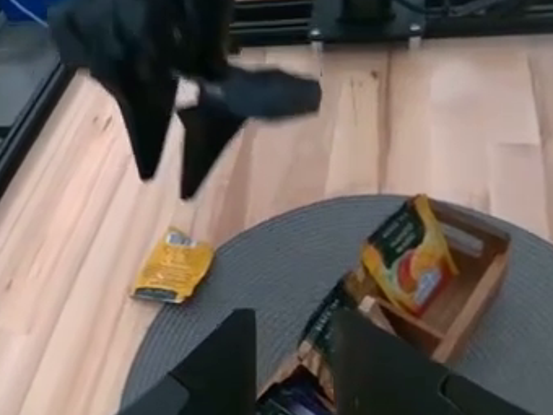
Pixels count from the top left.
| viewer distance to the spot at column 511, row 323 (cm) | 38 |
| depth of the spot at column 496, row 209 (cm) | 45 |
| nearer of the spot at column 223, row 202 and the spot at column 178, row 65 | spot at column 178, row 65 |
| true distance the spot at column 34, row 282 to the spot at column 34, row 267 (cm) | 2 |
